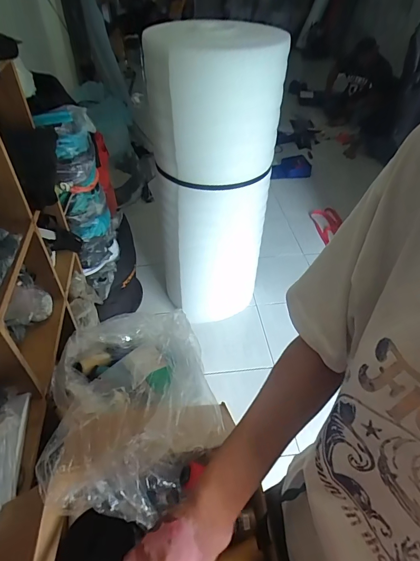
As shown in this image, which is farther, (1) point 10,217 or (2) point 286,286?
(2) point 286,286

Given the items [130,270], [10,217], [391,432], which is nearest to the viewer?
[391,432]

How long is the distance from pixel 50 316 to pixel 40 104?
0.638m

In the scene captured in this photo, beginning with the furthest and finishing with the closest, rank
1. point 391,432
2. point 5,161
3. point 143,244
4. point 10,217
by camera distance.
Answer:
point 143,244 → point 10,217 → point 5,161 → point 391,432

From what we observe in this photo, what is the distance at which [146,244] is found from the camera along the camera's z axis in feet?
7.353

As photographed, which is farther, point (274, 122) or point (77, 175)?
point (274, 122)

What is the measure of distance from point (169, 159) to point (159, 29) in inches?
15.89

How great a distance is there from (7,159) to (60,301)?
1.450 ft

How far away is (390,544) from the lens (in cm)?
30.3

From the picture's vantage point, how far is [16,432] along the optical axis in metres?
0.756

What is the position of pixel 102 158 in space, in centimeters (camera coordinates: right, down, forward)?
(-46.0, -52.4, 154.7)

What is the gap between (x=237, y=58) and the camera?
1115mm

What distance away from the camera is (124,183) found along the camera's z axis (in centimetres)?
260.3

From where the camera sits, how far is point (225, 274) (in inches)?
68.14

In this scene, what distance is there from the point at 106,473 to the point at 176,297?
1257mm

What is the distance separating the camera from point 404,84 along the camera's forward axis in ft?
4.471

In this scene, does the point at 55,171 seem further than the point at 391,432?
Yes

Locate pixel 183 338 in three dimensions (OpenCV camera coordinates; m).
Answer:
(-0.073, 0.158, 0.987)

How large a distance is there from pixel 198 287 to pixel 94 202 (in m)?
0.609

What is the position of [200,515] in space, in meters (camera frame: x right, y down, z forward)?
(-0.009, 0.210, 0.323)

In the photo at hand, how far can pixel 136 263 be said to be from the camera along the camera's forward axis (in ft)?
6.908

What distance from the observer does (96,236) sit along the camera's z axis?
1464 millimetres

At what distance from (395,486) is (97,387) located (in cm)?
53.6
